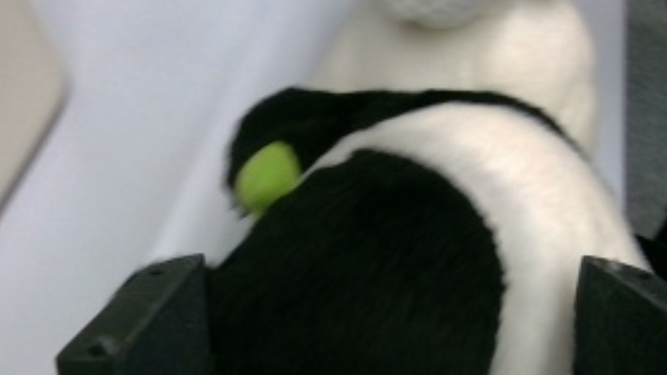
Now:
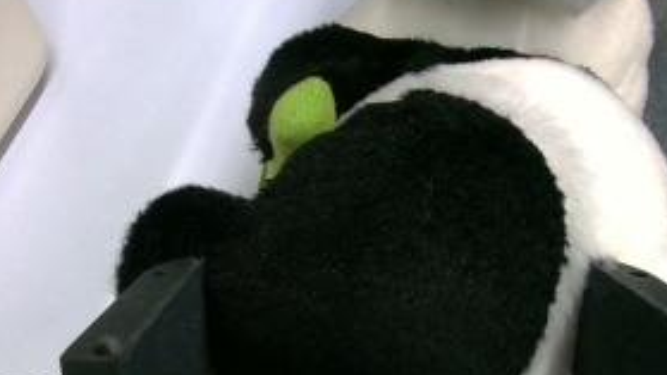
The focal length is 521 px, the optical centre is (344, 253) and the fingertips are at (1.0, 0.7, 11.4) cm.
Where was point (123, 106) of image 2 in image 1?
[135, 130]
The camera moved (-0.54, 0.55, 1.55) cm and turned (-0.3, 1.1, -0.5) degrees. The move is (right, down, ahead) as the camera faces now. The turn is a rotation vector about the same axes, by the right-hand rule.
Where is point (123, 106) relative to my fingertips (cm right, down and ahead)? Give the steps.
Match in image 1: (135, 130)
Lens distortion: small
Without the rotation = (135, 130) rotated by (0.3, -1.1, 0.5) degrees = (124, 124)
Disparity in y = 124 - 106 = 18 px
Pixels from centre = 124 - 253 = -129 px
Depth = (focal length * move down - pixels from centre * move ahead) / disparity = (521 * 0.55 - (-129) * 1.55) / 18 = (286.55 - (-199.95)) / 18 = 486.5 / 18 = 27.0 cm
Right of the camera = (x - centre x) * depth / focal length = (123 - 344) * 27.0 / 521 = -11.5 cm
Down from the camera = (y - centre y) * depth / focal length = (106 - 253) * 27.0 / 521 = -7.6 cm
Offset = (right, down, depth) - fingertips = (-11.5, -7.6, 27.0) - (1.0, 0.7, 11.4) = (-12.5, -8.3, 15.6) cm
Between the fingers? no
